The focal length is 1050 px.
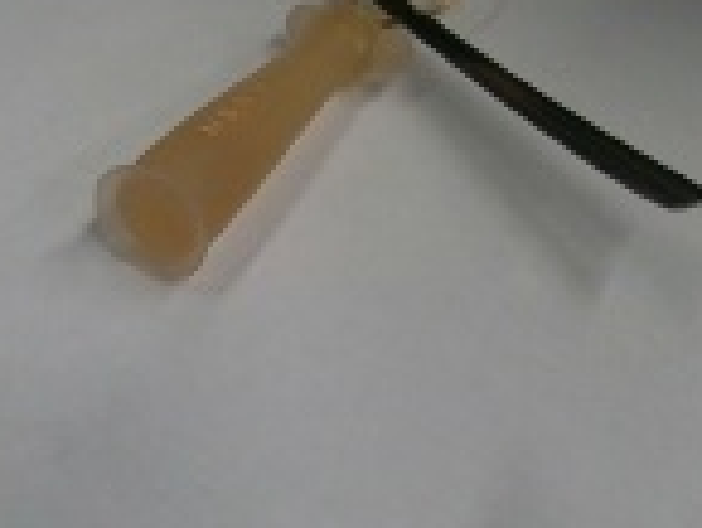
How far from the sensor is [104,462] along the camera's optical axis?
0.472ft

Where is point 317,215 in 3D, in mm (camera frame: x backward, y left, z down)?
(-192, 7, -8)

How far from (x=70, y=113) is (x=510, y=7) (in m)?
0.11

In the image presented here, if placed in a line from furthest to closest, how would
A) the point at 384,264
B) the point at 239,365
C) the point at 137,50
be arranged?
the point at 137,50
the point at 384,264
the point at 239,365

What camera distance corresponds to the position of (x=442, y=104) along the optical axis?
0.23 m

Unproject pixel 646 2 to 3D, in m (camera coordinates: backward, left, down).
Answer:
(-0.275, -0.070, -0.063)

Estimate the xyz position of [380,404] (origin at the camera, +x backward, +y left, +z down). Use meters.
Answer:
(-0.164, -0.004, 0.022)

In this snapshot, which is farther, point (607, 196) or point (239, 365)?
point (607, 196)

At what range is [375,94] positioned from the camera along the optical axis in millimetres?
222

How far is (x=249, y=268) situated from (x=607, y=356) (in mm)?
62

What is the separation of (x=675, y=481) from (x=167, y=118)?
11.1 cm

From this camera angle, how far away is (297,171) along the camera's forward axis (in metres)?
0.20

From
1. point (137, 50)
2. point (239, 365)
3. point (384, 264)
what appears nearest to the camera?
point (239, 365)

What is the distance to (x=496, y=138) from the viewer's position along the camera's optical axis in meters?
0.22

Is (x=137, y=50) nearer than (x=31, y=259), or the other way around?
(x=31, y=259)

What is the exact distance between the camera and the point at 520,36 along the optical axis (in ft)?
0.82

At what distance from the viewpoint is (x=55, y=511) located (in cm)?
13.7

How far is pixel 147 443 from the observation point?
14.8 cm

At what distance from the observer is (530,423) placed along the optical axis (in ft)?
0.55

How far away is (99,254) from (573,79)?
11.9 centimetres

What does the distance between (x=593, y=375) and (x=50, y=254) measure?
3.61 inches

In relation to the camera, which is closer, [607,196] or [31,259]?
[31,259]
